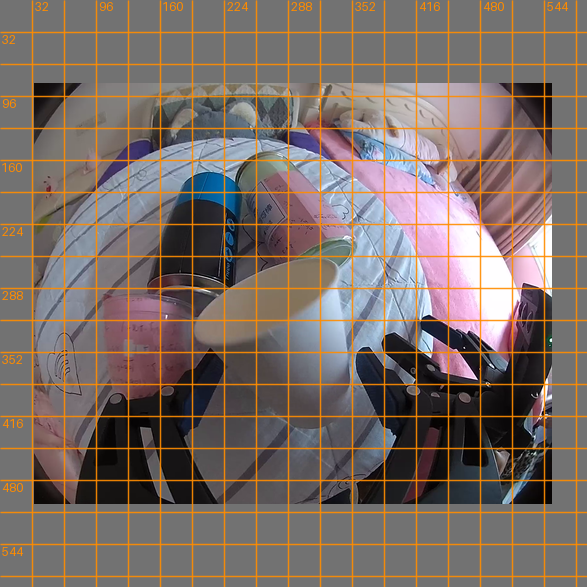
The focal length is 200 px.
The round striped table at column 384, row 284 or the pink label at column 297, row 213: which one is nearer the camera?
pink label

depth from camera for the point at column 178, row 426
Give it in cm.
5.3

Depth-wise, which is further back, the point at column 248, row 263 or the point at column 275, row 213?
point at column 248, row 263

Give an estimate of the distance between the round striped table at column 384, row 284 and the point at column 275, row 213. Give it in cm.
13.8

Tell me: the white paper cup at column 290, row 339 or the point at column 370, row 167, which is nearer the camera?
white paper cup at column 290, row 339

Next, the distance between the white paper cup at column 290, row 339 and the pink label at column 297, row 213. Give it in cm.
10.2

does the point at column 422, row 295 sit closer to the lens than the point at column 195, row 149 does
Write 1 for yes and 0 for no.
1

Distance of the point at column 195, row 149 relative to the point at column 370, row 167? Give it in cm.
73.6

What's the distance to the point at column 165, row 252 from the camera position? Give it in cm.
10.6

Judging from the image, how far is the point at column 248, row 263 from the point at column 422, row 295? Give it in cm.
20.9

